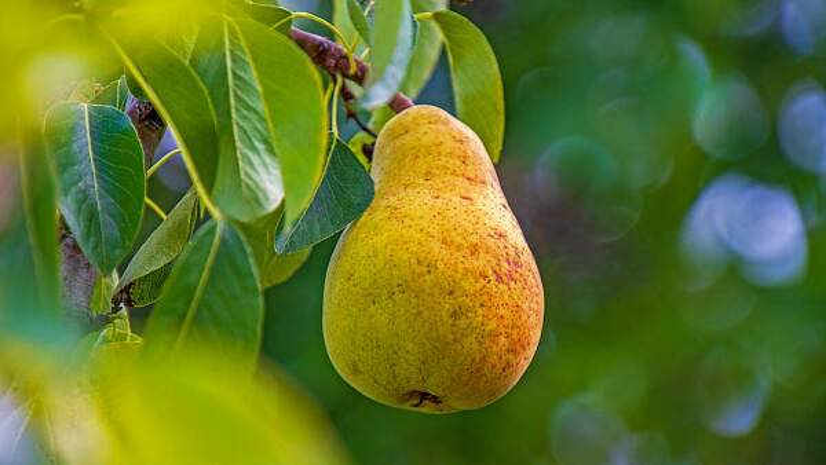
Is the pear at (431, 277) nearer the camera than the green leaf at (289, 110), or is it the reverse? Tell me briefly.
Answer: Looks like the green leaf.
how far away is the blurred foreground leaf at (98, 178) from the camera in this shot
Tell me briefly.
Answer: Maybe 61.5 centimeters.
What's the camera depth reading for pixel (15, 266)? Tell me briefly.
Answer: About 48.7 centimeters.
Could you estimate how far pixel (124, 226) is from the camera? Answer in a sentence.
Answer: It's about 60.8 centimeters away.
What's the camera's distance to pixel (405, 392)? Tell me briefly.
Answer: Depth: 69.1 centimeters.
